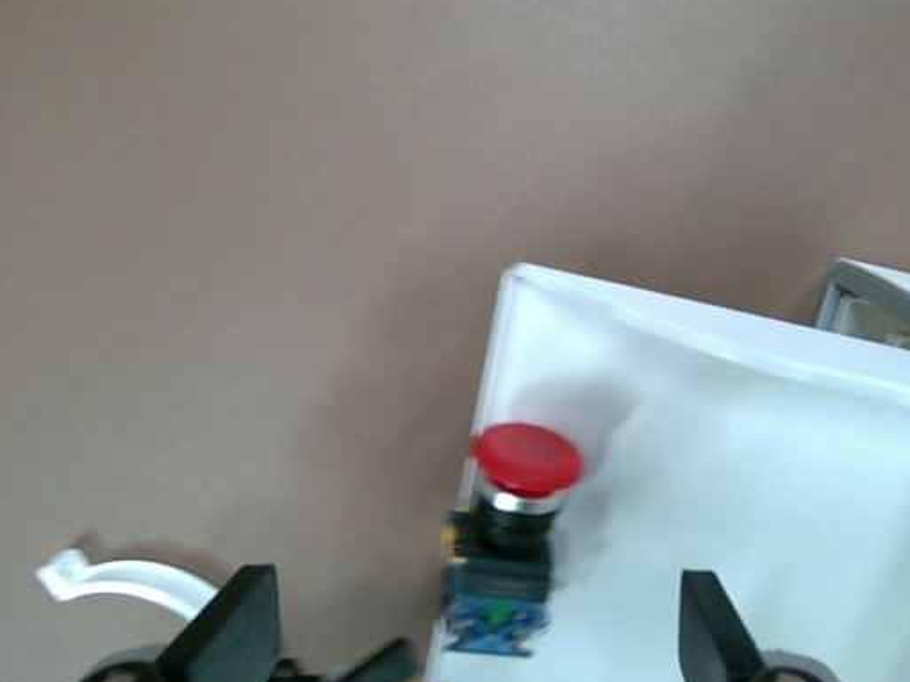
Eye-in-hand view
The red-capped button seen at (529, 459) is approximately 0.036 m in width.
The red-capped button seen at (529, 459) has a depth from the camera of 0.236 m.
